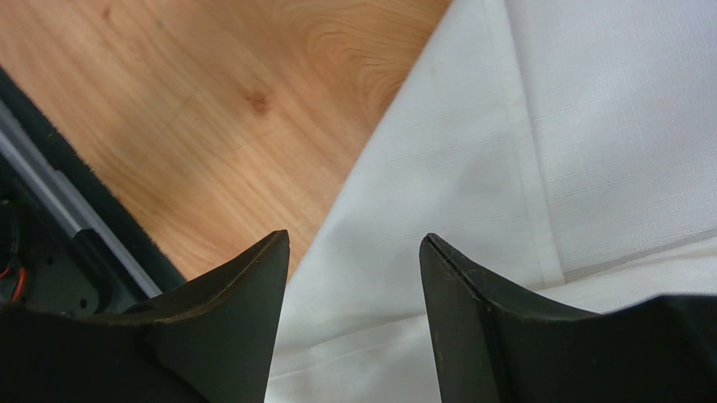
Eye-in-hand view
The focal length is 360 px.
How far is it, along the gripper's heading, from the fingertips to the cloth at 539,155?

4.0 centimetres

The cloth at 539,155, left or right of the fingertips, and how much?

right: 8.6 centimetres

